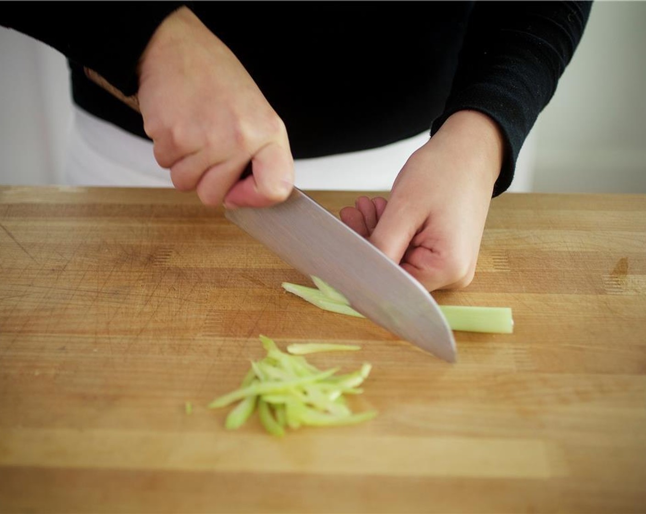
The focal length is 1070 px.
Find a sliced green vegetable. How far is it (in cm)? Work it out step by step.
Location: (449, 311)
Edge pixels: (282, 286), (513, 323)
Size in pixels = sqrt((513 - 282)^2 + (323 - 286)^2) = 234 px
Physical size ≈ 13.1 cm
Depth = focal length * physical size / size in pixels = 1070 * 13.1 / 234 = 59.9 cm
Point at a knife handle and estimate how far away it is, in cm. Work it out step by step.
Location: (135, 102)
Edge pixels: (83, 69), (251, 173)
Size in pixels = sqrt((251 - 83)^2 + (173 - 69)^2) = 198 px
Physical size ≈ 12.3 cm
Depth = focal length * physical size / size in pixels = 1070 * 12.3 / 198 = 66.5 cm
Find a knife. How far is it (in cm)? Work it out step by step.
Location: (340, 261)
Edge pixels: (84, 69), (453, 344)
Size in pixels = sqrt((453 - 84)^2 + (344 - 69)^2) = 460 px
Physical size ≈ 25.6 cm
Depth = focal length * physical size / size in pixels = 1070 * 25.6 / 460 = 59.5 cm
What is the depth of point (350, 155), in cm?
80.9
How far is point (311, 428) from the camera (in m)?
0.539
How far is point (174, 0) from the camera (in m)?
0.613
